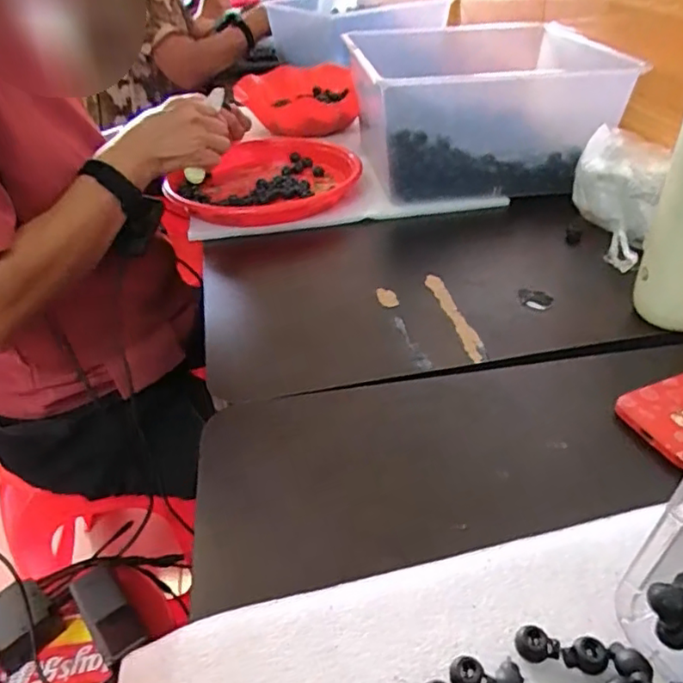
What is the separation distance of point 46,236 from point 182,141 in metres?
0.166

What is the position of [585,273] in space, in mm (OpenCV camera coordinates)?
(237, -66, 579)

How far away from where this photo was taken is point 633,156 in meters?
0.577

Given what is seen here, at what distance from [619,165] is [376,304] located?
277 millimetres

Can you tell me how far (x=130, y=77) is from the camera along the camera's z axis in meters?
1.213

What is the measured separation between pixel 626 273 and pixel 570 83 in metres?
0.223

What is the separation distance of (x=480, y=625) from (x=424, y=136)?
494mm

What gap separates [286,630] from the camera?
297 millimetres

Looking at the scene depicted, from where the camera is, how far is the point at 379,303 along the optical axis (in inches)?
21.64

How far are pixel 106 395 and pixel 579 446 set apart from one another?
51.7 centimetres

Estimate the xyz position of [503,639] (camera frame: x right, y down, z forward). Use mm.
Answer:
(78, 144, 288)

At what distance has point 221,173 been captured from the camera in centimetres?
77.4

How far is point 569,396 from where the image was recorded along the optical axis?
0.436 metres

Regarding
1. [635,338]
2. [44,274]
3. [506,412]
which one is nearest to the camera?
[506,412]

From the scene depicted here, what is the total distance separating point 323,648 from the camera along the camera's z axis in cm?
28.9

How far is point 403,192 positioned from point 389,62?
0.304m

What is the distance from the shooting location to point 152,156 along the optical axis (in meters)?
0.606

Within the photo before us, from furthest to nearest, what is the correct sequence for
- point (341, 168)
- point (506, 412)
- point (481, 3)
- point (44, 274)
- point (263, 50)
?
1. point (263, 50)
2. point (481, 3)
3. point (341, 168)
4. point (44, 274)
5. point (506, 412)

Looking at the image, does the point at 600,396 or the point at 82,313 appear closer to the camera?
the point at 600,396

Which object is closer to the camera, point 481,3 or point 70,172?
point 70,172

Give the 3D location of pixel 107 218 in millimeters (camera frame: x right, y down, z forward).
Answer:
(-239, -125, 607)

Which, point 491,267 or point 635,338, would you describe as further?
point 491,267

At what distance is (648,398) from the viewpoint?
413 mm
